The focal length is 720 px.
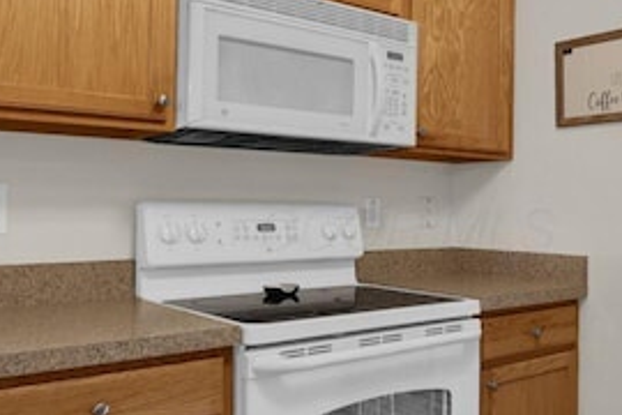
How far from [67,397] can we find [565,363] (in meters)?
1.55

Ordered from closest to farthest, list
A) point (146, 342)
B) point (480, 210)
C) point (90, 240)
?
1. point (146, 342)
2. point (90, 240)
3. point (480, 210)

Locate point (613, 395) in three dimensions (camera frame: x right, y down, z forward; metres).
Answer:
(0.97, 0.60, 2.20)

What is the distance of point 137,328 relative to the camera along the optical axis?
1.56 metres

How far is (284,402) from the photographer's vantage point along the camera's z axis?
159 cm

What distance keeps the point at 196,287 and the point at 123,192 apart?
0.34m

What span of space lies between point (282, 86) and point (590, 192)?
107cm

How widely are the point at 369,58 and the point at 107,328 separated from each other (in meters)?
1.09

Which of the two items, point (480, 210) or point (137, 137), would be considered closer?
point (137, 137)

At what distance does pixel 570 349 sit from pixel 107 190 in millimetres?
1507

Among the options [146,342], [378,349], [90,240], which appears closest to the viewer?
[146,342]

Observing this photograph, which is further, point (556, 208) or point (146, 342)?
point (556, 208)

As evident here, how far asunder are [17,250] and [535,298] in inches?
57.1

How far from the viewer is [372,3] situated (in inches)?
87.3

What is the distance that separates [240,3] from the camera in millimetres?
1914

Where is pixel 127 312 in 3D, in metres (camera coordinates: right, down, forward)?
(-0.43, 0.26, 1.82)

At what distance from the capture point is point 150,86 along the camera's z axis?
1.85 meters

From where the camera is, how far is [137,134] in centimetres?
195

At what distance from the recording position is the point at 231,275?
221cm

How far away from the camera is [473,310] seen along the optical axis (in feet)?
6.36

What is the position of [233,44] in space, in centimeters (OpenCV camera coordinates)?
(-19, -42, 192)

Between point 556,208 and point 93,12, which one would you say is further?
point 556,208

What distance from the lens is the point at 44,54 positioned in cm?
172
